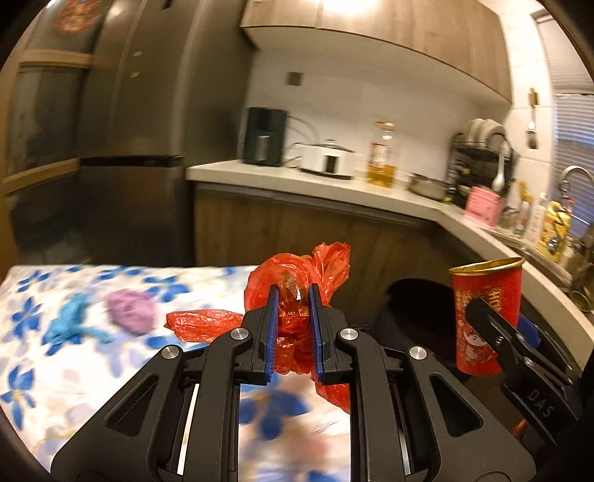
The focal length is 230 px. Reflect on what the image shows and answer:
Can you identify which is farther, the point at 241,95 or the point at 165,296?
the point at 241,95

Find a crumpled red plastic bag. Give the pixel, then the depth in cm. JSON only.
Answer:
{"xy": [286, 273], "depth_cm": 13.4}

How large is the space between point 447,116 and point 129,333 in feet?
5.593

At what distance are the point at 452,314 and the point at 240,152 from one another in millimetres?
1305

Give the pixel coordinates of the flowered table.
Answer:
(56, 371)

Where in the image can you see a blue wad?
(74,323)

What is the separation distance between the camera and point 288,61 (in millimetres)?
1054

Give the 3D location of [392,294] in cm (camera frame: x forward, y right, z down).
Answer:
(37.0, 17.7, 10.6)

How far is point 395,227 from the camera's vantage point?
2.583ft

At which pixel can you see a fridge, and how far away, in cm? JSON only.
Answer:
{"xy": [141, 111], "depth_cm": 59.3}

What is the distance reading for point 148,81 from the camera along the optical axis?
0.547 metres

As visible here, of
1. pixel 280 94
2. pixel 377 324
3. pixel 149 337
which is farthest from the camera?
pixel 280 94

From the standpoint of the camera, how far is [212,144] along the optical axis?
91.5cm

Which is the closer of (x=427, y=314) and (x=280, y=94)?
(x=427, y=314)

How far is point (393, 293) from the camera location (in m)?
0.370

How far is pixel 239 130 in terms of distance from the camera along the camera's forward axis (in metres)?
1.183

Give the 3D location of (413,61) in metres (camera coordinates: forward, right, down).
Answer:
(0.777, 0.614, -0.900)

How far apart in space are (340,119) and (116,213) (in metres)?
1.250

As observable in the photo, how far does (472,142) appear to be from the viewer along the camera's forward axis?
85.7 cm

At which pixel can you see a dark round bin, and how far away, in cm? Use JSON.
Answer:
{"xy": [412, 319], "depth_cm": 39.7}

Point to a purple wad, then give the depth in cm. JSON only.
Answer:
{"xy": [132, 312], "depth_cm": 24.0}

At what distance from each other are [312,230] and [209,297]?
0.522m

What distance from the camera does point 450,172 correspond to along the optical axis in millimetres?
1140
